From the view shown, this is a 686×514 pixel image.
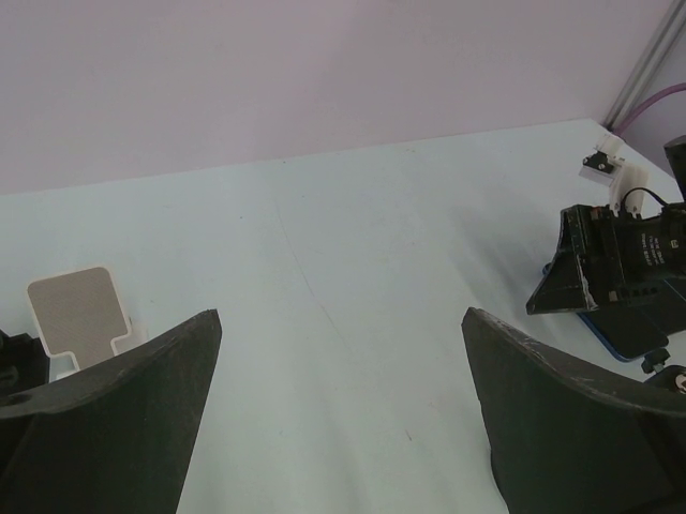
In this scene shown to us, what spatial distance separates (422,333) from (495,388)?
13.97 inches

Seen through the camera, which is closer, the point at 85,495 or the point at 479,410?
the point at 85,495

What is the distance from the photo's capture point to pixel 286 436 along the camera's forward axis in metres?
0.381

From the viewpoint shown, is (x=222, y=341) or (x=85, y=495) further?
(x=222, y=341)

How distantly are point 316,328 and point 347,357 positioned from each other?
48 mm

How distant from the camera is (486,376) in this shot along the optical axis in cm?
12.6

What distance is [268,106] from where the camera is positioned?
59.3cm

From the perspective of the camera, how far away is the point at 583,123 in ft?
2.679

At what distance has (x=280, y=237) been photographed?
54.9 centimetres

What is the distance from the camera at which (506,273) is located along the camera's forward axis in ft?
1.762

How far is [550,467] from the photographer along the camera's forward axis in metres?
0.087

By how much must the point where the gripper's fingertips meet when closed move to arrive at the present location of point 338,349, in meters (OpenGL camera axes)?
(-0.007, -0.077, -0.296)

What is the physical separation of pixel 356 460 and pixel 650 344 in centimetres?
36.3

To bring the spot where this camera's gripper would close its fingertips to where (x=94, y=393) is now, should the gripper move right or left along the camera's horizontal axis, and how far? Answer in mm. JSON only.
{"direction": "left", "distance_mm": 45}

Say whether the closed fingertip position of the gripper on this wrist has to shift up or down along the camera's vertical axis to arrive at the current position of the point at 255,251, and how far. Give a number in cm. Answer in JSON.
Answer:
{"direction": "up", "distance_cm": 2.9}

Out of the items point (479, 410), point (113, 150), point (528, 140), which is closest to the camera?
point (479, 410)

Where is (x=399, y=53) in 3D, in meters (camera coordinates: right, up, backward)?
(0.076, 0.299, -0.600)

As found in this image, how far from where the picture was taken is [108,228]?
53.6 cm

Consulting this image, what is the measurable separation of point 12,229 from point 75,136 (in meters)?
0.141

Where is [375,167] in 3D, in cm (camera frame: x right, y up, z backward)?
(4.6, 14.8, -66.8)

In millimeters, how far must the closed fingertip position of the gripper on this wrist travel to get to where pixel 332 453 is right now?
274

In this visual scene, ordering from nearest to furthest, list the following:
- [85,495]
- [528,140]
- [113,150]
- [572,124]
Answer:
[85,495] → [113,150] → [528,140] → [572,124]

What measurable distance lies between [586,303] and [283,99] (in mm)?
462

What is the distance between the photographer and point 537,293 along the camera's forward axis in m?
0.448

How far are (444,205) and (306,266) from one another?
0.236 metres

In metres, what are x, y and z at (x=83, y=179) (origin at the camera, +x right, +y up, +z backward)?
(-0.368, 0.113, -0.579)
